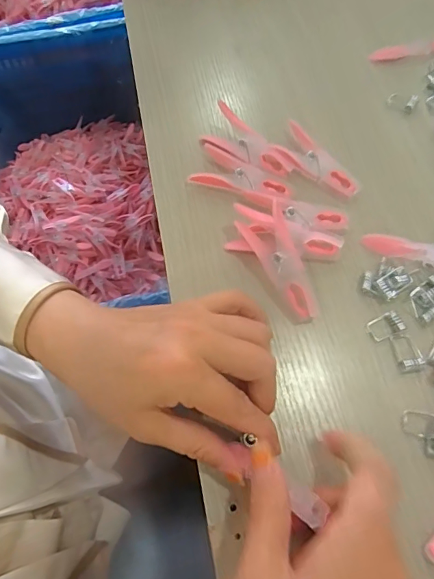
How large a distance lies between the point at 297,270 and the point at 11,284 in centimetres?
18.7

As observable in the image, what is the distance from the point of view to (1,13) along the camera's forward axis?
915 millimetres

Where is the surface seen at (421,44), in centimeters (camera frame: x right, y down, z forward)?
(18.9, -22.8, 38.7)

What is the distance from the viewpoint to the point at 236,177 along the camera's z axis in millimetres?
327

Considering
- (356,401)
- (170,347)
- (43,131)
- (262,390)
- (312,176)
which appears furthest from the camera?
(43,131)

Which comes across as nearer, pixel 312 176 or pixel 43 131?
pixel 312 176

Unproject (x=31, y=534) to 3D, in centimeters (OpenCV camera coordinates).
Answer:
(-10.7, 13.8, 26.2)

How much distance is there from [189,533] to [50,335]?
0.920 feet

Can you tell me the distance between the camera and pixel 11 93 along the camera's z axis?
91.6 cm

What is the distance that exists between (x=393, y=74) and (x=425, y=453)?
12.11 inches

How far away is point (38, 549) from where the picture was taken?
0.866 feet

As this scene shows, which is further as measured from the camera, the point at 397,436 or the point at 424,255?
the point at 424,255

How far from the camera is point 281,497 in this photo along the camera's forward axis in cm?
21.9

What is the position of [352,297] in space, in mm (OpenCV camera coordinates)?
(92, 3, 310)

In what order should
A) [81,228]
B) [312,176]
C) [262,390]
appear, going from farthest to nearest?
[81,228] > [312,176] > [262,390]

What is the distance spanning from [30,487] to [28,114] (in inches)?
37.52

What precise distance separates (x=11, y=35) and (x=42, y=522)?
93.6 centimetres

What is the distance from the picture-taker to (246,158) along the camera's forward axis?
1.097 ft

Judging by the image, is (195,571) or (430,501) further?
(195,571)

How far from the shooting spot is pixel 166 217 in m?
0.324

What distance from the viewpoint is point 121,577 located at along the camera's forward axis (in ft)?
1.343

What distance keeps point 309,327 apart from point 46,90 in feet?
3.036

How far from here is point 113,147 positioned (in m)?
0.894
